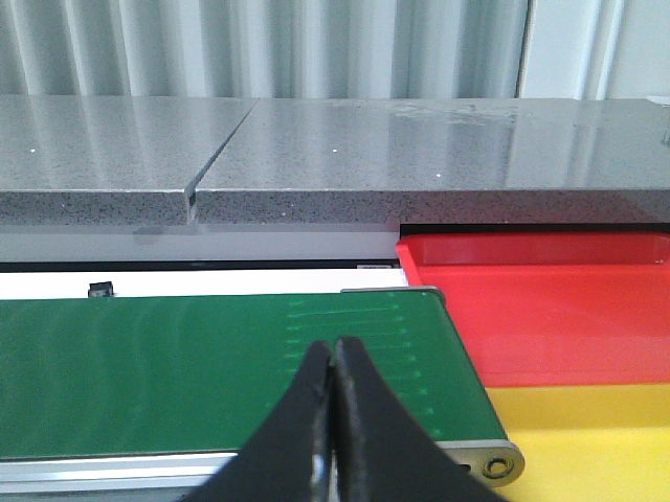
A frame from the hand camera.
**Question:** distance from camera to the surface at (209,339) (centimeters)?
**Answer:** 33.4 cm

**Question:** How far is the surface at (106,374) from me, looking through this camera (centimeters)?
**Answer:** 30.1 cm

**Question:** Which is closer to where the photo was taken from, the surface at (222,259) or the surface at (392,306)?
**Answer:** the surface at (392,306)

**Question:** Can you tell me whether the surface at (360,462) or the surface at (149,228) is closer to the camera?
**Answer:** the surface at (360,462)

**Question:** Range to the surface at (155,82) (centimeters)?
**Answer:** 109.4 cm

